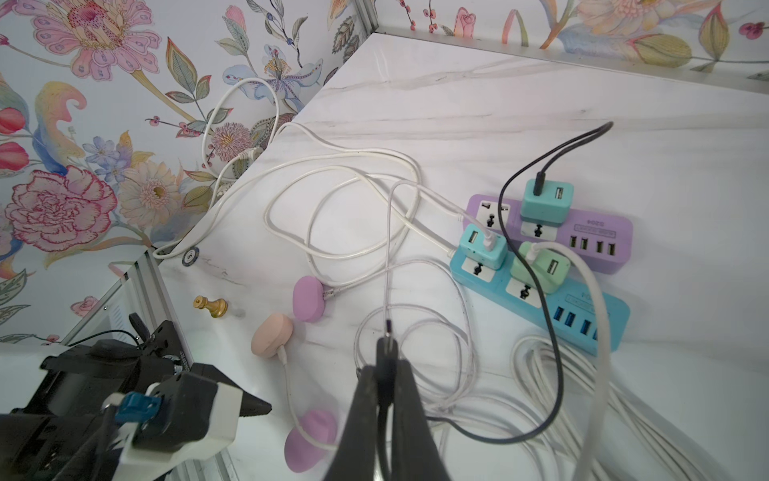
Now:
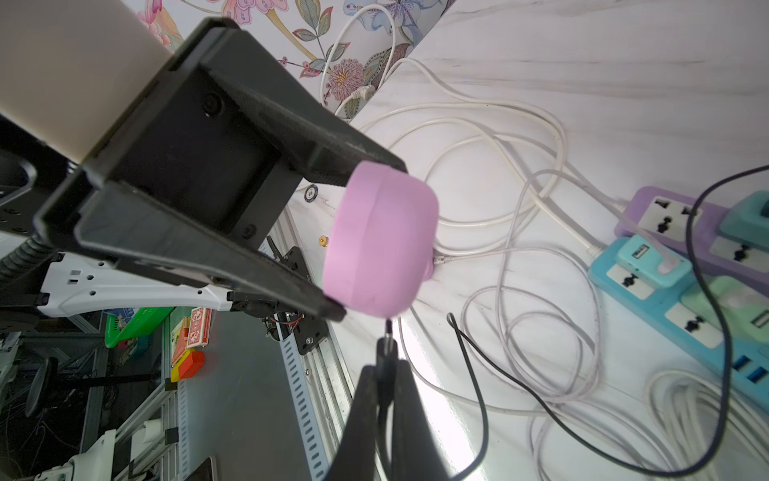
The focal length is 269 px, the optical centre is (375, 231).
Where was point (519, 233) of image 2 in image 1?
[396, 252]
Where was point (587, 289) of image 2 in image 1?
[453, 288]
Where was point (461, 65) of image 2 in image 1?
[336, 125]
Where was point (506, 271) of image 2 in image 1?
[389, 289]
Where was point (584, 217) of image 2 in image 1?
[442, 229]
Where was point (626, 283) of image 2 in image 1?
[476, 272]
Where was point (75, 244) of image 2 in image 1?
moved
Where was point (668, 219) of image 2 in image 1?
[492, 216]
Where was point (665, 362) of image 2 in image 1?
[517, 334]
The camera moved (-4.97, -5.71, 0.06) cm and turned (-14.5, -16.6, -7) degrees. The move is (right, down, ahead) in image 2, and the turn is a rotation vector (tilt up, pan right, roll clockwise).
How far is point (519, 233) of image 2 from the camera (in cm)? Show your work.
Match in image 1: (396, 252)
Lens distortion: small
Without the rotation = (396, 252) rotated by (14.5, 16.6, 7) degrees = (481, 190)
Shift in y = 190 - 233 = -43 px
Pixels from centre = 190 - 231 = -41 px
Depth = (focal length × move down - pixels from centre × move ahead) / shift = (269 × (-5.71) - (-41) × 0.06) / (-43) = (-1535.99 - (-2.46)) / (-43) = -1533.53 / (-43) = 35.7 cm
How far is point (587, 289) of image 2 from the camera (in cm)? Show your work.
Match in image 1: (453, 288)
Lens distortion: small
Without the rotation = (453, 288) rotated by (14.5, 16.6, 7) degrees = (540, 237)
Shift in y = 237 - 289 = -52 px
Pixels from centre = 237 - 231 = 6 px
Depth = (focal length × move down - pixels from centre × move ahead) / shift = (269 × (-5.71) - 6 × 0.06) / (-52) = (-1535.99 - 0.36) / (-52) = -1536.35 / (-52) = 29.5 cm
